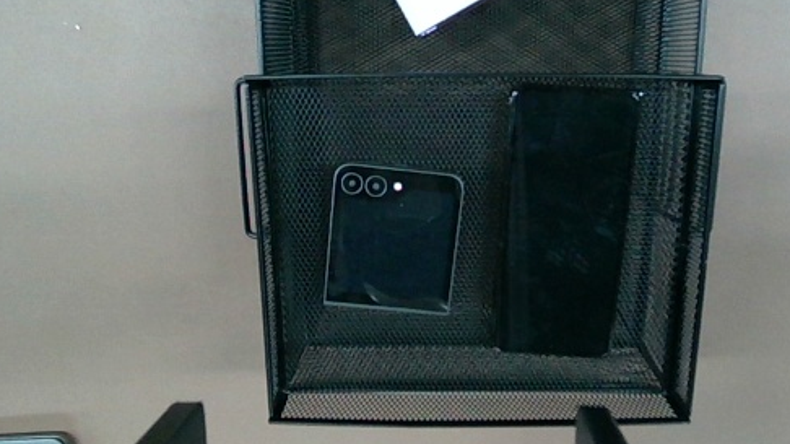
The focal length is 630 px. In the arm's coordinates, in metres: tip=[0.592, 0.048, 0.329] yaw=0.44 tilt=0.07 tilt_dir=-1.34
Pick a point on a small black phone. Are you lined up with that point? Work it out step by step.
Small black phone: at (394, 236)
Where the gripper would land: (420, 234)
Offset right in the image ≈ -0.015 m
Offset up in the image ≈ -0.001 m
Image right, in the arm's axes = (cos(yaw), sin(yaw)) = (cos(0.44), sin(0.44)) = (0.905, 0.426)
Image up, in the arm's axes = (-sin(yaw), cos(yaw)) = (-0.426, 0.905)
Move = offset right × image right + offset up × image up = -0.015 × (0.905, 0.426) + (-0.001) × (-0.426, 0.905) = (-0.013, -0.007) m
New position = tip + move = (0.592, 0.048) + (-0.013, -0.007) = (0.579, 0.041) m
Distance to move = √((-0.013)² + (-0.007)²) = 0.015 m
Lined up (within 0.02 m)? 0.015 < 0.02, so yes
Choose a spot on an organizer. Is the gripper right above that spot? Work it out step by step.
Organizer: at (693, 127)
Where the gripper would land: (420, 234)
Offset right in the image ≈ 0.152 m
Offset up in the image ≈ 0.059 m
Image right, in the arm's axes = (cos(yaw), sin(yaw)) = (cos(0.44), sin(0.44)) = (0.905, 0.426)
Image up, in the arm's axes = (-sin(yaw), cos(yaw)) = (-0.426, 0.905)
Move = offset right × image right + offset up × image up = 0.152 × (0.905, 0.426) + 0.059 × (-0.426, 0.905) = (0.112, 0.118) m
New position = tip + move = (0.592, 0.048) + (0.112, 0.118) = (0.704, 0.166) m
Distance to move = √(0.112² + 0.118²) = 0.163 m
Lined up (within 0.02 m)? 0.163 ≥ 0.02, so no
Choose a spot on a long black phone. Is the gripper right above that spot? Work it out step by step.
Long black phone: at (569, 220)
Where the gripper would land: (420, 234)
Offset right in the image ≈ 0.083 m
Offset up in the image ≈ 0.008 m
Image right, in the arm's axes = (cos(yaw), sin(yaw)) = (cos(0.44), sin(0.44)) = (0.905, 0.426)
Image up, in the arm's axes = (-sin(yaw), cos(yaw)) = (-0.426, 0.905)
Move = offset right × image right + offset up × image up = 0.083 × (0.905, 0.426) + 0.008 × (-0.426, 0.905) = (0.072, 0.043) m
New position = tip + move = (0.592, 0.048) + (0.072, 0.043) = (0.664, 0.091) m
Distance to move = √(0.072² + 0.043²) = 0.084 m
Lined up (within 0.02 m)? 0.084 ≥ 0.02, so no
